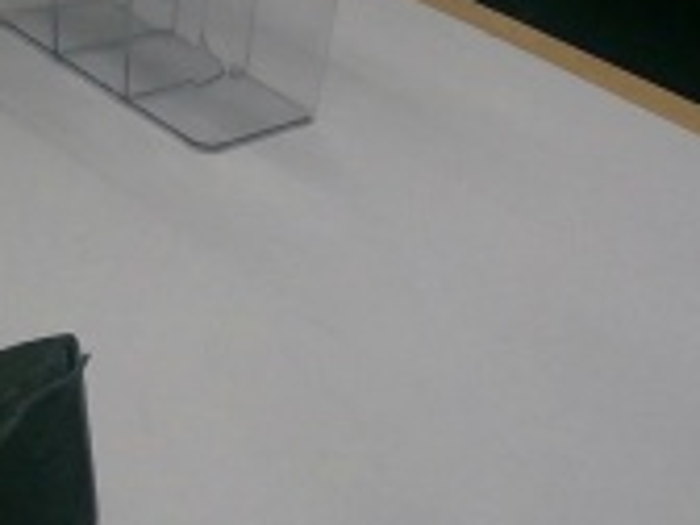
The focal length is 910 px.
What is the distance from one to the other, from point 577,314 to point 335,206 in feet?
0.282

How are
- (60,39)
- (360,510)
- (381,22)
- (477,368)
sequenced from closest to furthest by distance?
(360,510)
(477,368)
(60,39)
(381,22)

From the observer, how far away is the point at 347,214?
300 millimetres

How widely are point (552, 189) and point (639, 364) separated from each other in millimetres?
102

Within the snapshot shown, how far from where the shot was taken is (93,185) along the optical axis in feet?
0.933

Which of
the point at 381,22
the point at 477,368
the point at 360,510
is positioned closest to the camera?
the point at 360,510

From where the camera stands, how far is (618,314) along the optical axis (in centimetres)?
28.1

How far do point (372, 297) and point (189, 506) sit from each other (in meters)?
0.094

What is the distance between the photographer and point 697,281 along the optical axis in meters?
0.308

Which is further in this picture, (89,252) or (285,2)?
(285,2)

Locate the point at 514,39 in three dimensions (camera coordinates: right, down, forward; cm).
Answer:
(9.8, -13.1, 54.0)

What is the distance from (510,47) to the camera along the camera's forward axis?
0.465m

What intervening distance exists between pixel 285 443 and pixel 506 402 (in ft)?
0.206

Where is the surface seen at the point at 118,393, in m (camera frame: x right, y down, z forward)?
(-0.054, 0.031, 0.212)

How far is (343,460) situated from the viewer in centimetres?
20.8

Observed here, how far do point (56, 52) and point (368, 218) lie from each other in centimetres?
14.1

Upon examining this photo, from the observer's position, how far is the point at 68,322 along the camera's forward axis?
230 mm

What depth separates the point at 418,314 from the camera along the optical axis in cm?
26.1

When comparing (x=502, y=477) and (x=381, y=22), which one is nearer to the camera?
(x=502, y=477)

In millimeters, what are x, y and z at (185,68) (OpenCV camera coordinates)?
(-53, -63, 302)

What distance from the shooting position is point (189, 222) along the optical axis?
0.277 metres

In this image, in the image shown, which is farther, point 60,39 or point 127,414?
point 60,39

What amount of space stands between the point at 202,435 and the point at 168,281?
0.059 m
